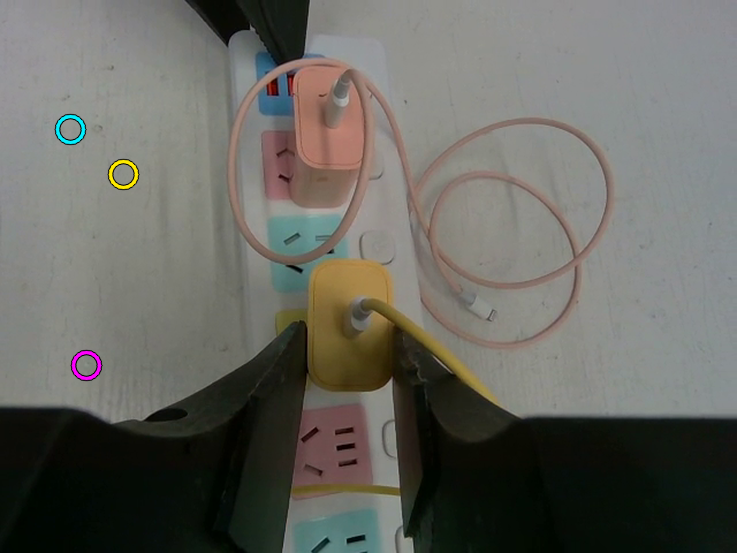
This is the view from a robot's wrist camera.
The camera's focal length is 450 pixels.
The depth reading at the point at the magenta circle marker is 19.7cm.
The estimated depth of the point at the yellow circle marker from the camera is 21.7cm.
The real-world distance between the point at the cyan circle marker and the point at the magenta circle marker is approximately 11.4cm.
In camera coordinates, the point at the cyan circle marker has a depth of 21.5cm.
